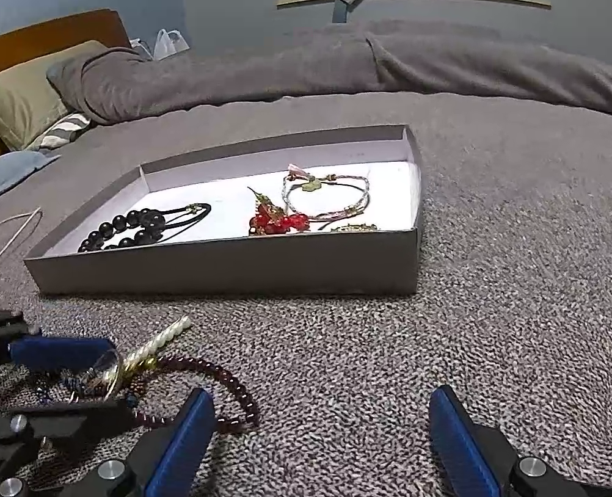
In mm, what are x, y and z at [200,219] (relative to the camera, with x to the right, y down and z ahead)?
(-88, -26, 307)

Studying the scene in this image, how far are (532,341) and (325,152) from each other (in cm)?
25.7

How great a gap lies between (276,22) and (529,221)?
7.849 ft

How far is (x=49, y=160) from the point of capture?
82.2cm

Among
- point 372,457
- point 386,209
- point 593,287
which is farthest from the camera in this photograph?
point 386,209

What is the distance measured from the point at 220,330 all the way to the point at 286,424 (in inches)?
2.67

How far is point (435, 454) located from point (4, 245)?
0.563 meters

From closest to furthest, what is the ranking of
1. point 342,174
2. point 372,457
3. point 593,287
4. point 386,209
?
point 372,457 < point 593,287 < point 386,209 < point 342,174

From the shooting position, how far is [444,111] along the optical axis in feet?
1.648

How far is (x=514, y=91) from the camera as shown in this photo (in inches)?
22.50

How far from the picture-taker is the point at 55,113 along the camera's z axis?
104.6 centimetres

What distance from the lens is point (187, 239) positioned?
282mm

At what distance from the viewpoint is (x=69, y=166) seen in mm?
695

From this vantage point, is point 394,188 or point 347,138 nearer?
point 394,188

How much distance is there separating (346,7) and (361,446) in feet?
7.811

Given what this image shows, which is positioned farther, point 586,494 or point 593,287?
point 593,287

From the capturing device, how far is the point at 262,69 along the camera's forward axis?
788 mm

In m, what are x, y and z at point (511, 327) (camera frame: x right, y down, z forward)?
(0.091, 0.033, 0.147)

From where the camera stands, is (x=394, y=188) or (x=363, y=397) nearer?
(x=363, y=397)

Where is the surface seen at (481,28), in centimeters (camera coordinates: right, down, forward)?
(59.8, -80.2, 106.0)

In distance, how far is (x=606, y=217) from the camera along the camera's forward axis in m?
0.212

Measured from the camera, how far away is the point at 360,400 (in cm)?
13.1

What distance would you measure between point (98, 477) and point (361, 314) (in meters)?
0.134
